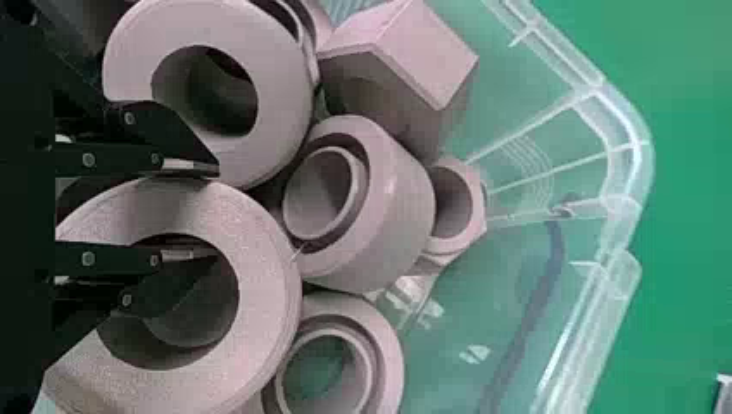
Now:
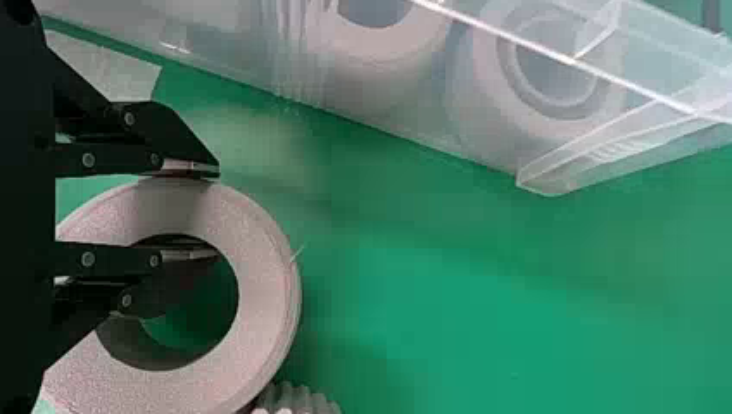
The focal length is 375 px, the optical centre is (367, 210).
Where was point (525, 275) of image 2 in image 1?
out of view
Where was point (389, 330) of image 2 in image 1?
out of view
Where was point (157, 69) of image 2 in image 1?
out of view
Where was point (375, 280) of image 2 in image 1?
out of view
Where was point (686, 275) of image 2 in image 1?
out of view
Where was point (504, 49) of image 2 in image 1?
out of view
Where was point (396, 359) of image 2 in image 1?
out of view
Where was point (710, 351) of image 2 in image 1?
out of view
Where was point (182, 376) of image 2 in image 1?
moved
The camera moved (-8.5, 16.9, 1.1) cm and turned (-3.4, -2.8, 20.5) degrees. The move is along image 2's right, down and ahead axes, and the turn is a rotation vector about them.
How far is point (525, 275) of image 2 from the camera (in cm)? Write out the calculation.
Match in image 1: out of view, so can't triangulate
Depth by eye ≈ 23.6 cm
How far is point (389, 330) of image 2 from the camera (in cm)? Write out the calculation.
Match in image 1: out of view, so can't triangulate
Depth by eye ≈ 21.3 cm
